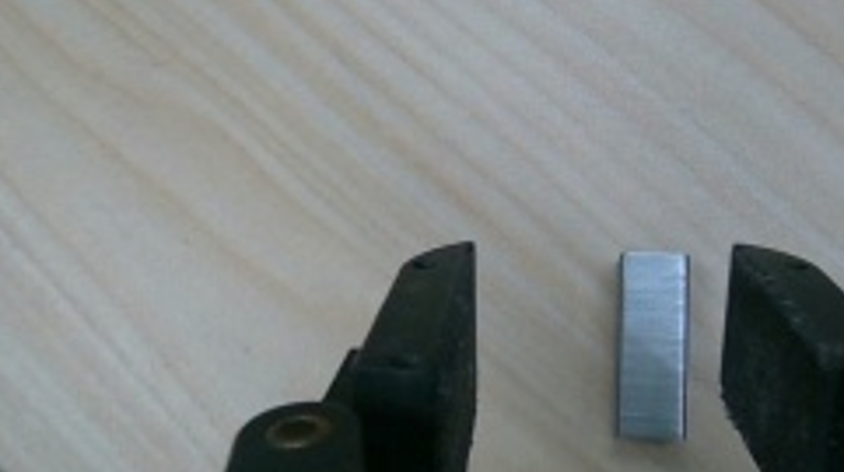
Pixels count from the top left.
For this image, determine the depth of the light grey plastic pusher block. Measure in inches.
Approx. 6 inches

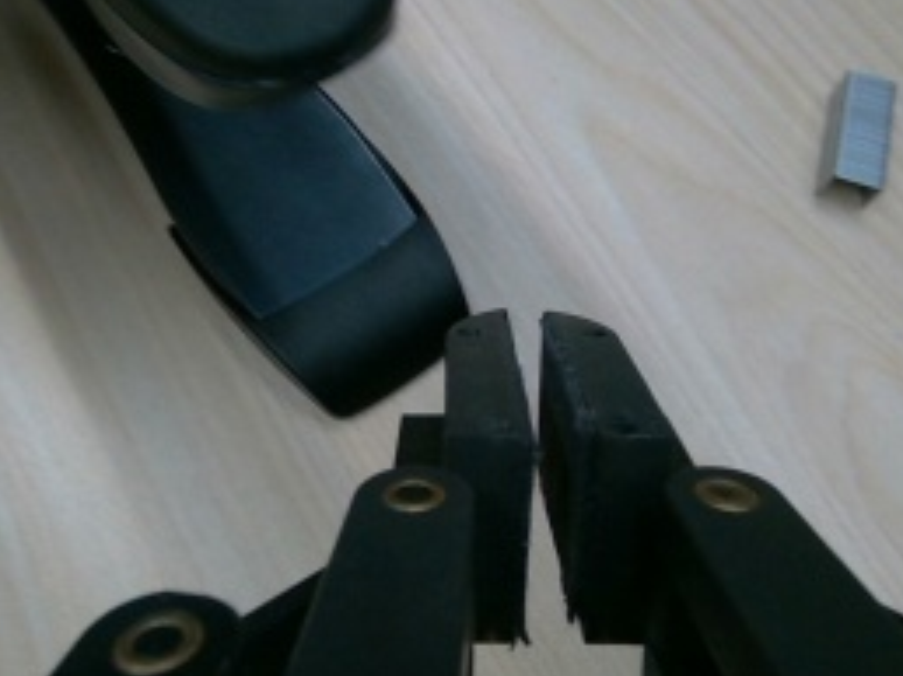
For this image, determine the depth of the black stapler. Measure in inches.
Approx. 3 inches

